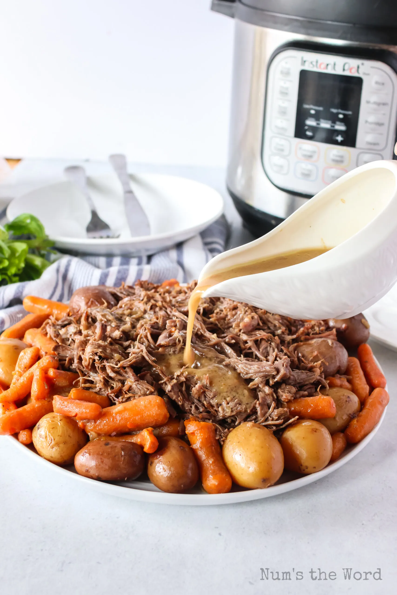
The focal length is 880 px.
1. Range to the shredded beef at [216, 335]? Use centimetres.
83.0 cm.
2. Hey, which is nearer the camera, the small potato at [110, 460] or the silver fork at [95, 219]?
The small potato.
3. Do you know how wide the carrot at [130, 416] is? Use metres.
0.024 m.
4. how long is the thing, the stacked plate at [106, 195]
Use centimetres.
30.0 cm.
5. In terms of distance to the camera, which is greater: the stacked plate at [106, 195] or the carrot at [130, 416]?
The stacked plate.
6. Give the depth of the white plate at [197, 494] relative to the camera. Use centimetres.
69.8 cm.
